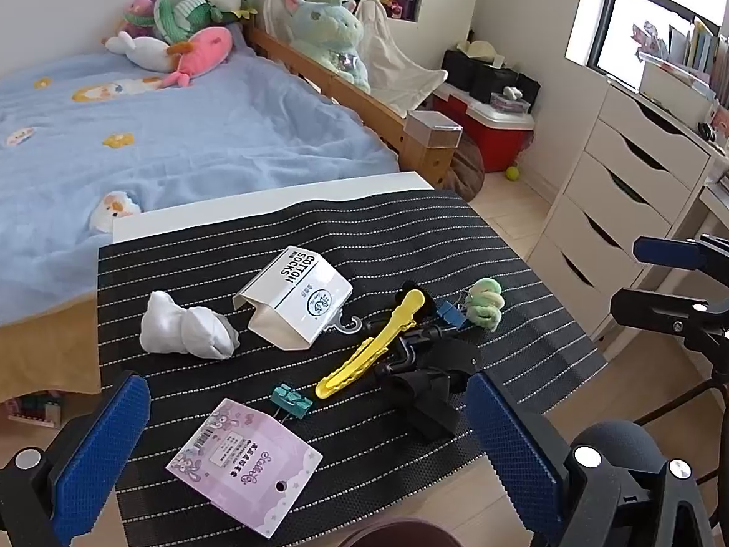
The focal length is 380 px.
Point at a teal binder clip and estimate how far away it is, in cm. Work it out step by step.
Position in the image: (289, 400)
Endpoints: (270, 395), (304, 415)
Size in pixels = sqrt((304 - 270)**2 + (415 - 395)**2) = 39 px
Real size ~ 2.6 cm
Distance from the camera = focal length * real size / size in pixels = 380 * 2.6 / 39 = 25.3 cm
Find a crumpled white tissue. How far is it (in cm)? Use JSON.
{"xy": [186, 328], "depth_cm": 24.9}
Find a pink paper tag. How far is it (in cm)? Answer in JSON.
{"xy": [244, 465], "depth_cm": 19.8}
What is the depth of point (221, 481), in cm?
18.8
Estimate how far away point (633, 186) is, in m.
0.680
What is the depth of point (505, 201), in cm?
143.7
